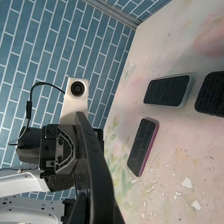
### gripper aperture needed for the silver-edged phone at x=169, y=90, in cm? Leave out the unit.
7.9

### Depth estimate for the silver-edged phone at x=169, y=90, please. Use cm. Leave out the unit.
36.8

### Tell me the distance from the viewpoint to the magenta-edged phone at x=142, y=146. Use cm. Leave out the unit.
40.8

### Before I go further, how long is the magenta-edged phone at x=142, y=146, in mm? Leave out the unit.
153

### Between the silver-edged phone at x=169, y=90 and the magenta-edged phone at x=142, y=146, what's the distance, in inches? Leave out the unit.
6.1

